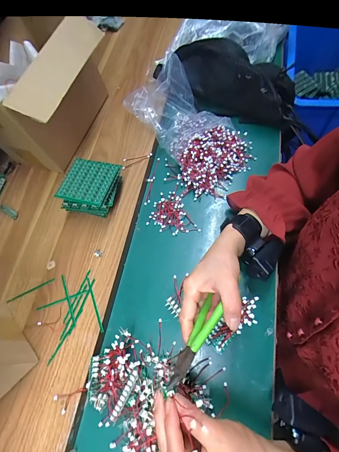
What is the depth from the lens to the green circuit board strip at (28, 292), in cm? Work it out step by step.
Opposite edges: (6, 302), (54, 279)
Actual span across the line of sight ≈ 9.1 cm
Span in pixels = sqrt((54 - 6)^2 + (302 - 279)^2) = 53 px
Focal length ≈ 250 px
Depth = focal length * actual span / span in pixels = 250 * 9.1 / 53 = 42.9 cm
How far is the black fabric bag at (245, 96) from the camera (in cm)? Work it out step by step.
Opposite edges: (174, 52), (317, 140)
Actual span across the line of sight ≈ 34.8 cm
Span in pixels = sqrt((317 - 174)^2 + (140 - 52)^2) = 168 px
Depth = focal length * actual span / span in pixels = 250 * 34.8 / 168 = 51.8 cm
